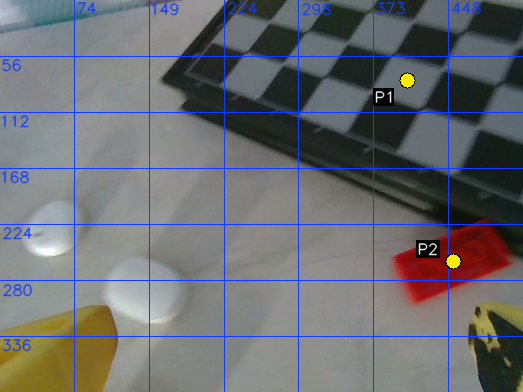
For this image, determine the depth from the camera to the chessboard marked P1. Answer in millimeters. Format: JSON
{"answer_mm": 267}
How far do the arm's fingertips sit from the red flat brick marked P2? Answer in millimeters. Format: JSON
{"answer_mm": 168}
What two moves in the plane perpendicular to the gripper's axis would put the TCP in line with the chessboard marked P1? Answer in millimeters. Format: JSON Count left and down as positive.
{"left_mm": -90, "down_mm": -29}
